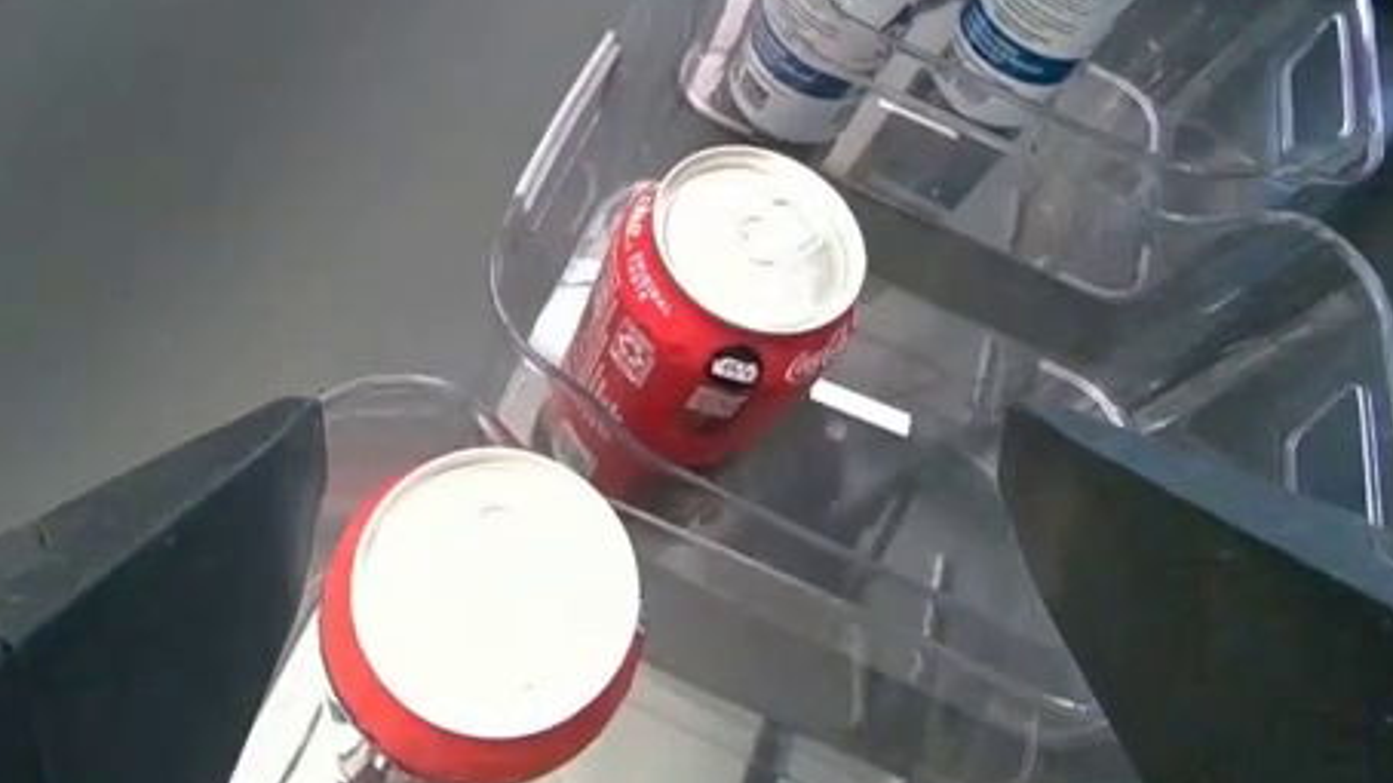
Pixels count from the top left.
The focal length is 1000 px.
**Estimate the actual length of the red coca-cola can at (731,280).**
0.084 m

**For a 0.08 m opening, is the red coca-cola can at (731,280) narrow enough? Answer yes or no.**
yes

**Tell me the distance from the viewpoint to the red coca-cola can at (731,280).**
0.236 m

